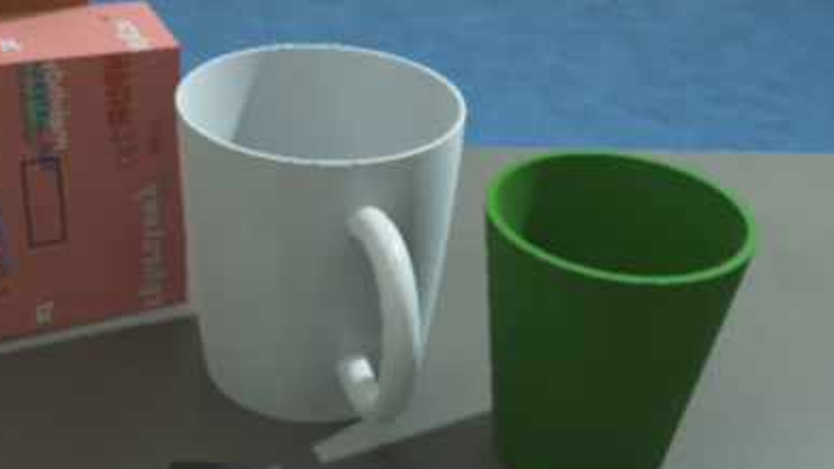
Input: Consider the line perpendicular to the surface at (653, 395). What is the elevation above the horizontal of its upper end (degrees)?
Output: 8
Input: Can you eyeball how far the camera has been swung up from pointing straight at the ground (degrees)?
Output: 60
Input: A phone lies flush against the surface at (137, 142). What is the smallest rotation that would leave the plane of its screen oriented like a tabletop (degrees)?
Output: 90
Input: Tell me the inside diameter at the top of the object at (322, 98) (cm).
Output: 8.7
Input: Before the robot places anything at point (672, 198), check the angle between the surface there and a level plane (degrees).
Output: 82
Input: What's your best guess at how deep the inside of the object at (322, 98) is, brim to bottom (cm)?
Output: 9.5
